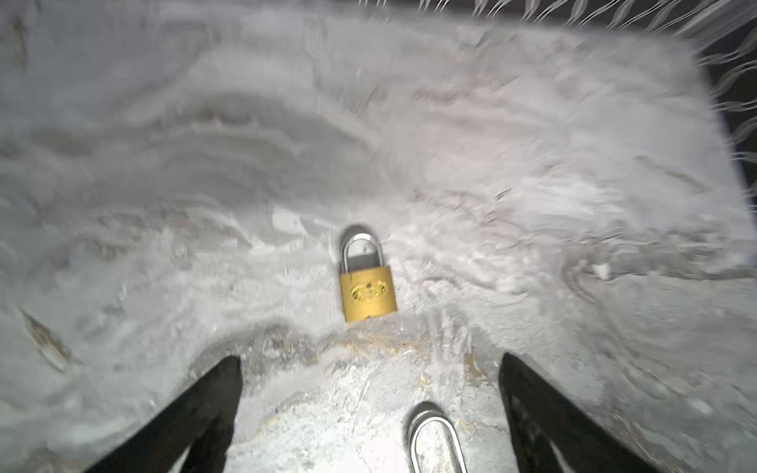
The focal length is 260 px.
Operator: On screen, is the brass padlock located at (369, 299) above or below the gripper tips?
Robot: Above.
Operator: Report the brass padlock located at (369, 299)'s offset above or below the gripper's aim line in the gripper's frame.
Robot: Down 7.4 cm.
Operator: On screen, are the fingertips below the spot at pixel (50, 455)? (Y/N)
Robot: N.
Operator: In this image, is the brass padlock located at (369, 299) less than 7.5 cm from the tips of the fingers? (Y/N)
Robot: N.
